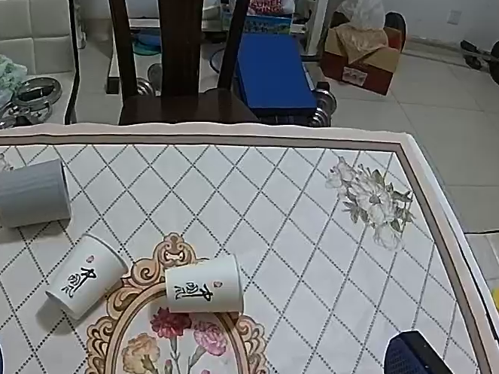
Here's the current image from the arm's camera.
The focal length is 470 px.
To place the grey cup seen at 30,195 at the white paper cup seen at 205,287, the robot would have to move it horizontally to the right in the image.
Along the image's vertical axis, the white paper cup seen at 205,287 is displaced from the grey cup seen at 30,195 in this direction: down.
